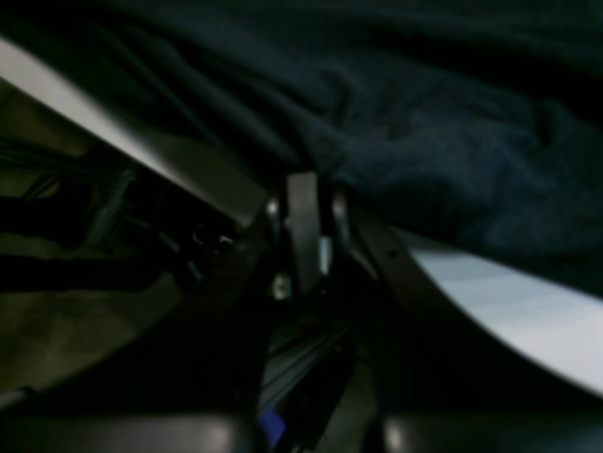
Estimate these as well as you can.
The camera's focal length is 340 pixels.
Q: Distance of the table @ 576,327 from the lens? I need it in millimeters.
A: 126
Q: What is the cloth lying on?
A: A pale, flat surface
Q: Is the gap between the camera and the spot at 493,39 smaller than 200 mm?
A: yes
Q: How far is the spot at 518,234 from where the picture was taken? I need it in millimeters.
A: 126
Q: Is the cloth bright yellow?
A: No, it's dark, bluish-black.
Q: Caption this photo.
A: Gripper at a dark, rumpled cloth
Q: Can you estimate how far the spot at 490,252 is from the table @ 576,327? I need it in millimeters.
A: 44
